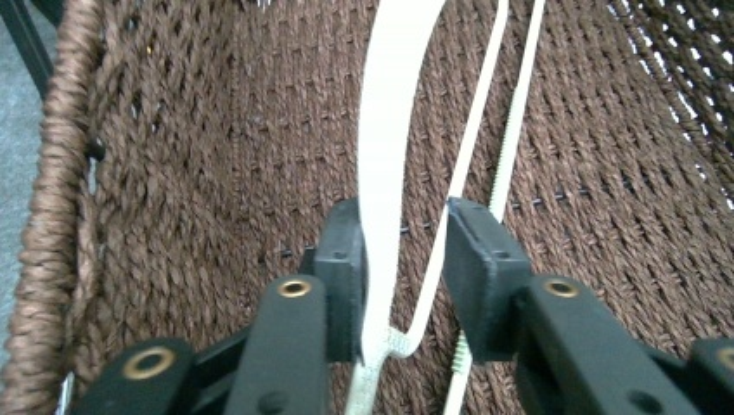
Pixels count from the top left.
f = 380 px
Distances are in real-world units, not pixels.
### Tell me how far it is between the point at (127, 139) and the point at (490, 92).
I get 19 cm.

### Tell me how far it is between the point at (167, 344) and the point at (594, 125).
I get 23 cm.

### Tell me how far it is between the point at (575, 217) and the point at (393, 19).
I get 17 cm.

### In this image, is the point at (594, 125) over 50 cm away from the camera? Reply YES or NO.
NO

